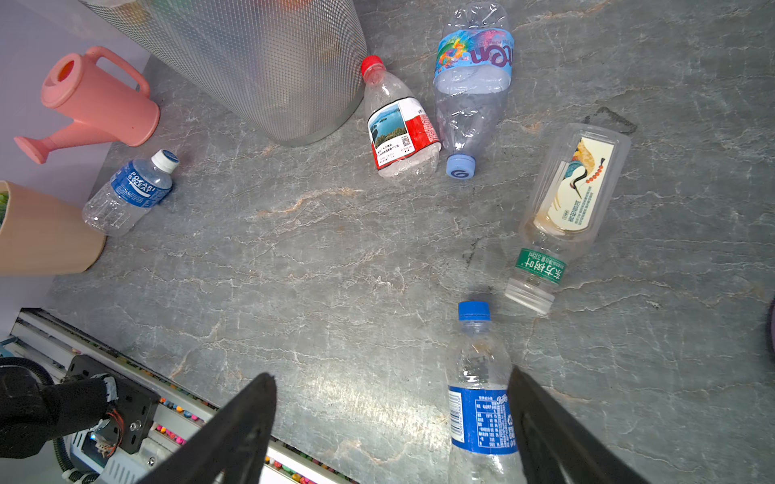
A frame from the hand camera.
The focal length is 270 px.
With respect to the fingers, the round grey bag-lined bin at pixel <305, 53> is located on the left.
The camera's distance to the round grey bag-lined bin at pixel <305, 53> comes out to 0.289 meters.
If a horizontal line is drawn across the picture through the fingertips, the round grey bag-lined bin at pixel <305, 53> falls above it.
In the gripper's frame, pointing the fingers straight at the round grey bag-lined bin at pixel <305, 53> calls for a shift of 0.093 meters to the left and 0.121 meters up.
